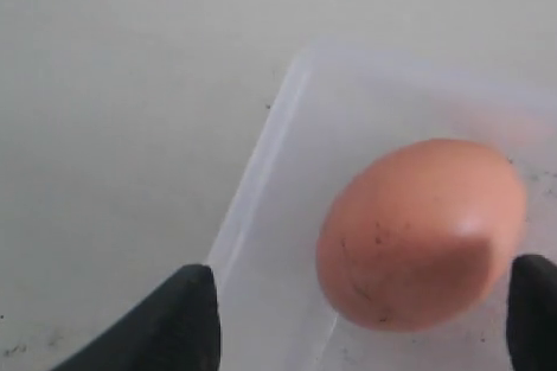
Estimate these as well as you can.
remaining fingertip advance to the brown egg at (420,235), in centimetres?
about 2.0 centimetres
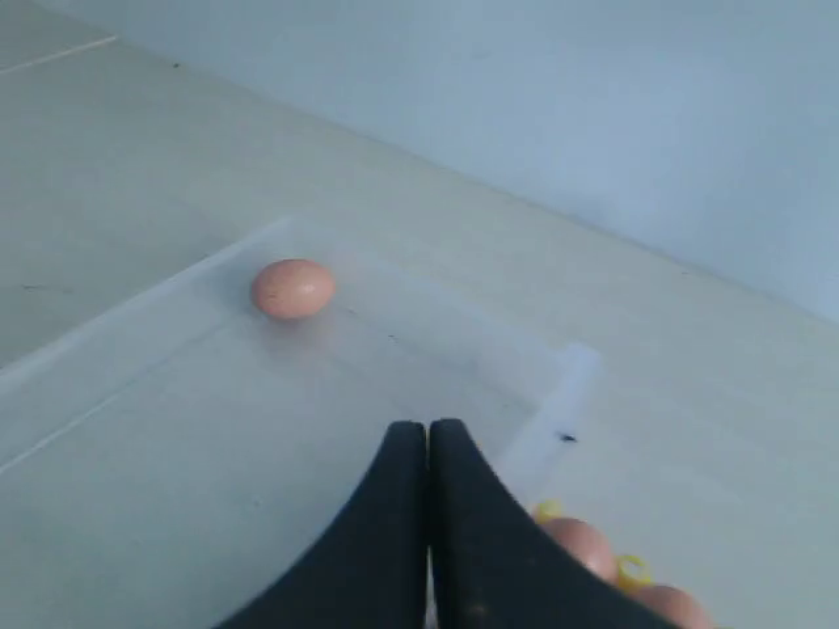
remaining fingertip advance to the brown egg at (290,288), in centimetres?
about 30.6 centimetres
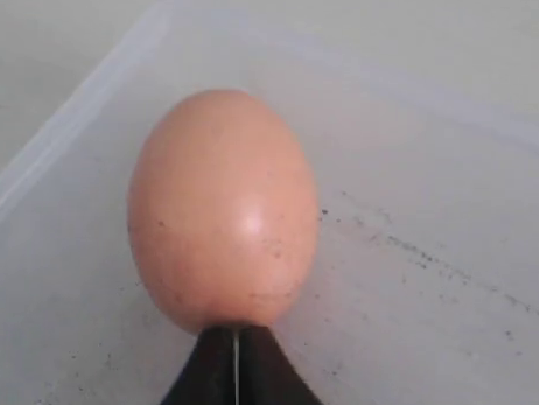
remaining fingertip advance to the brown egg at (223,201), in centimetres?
about 0.9 centimetres
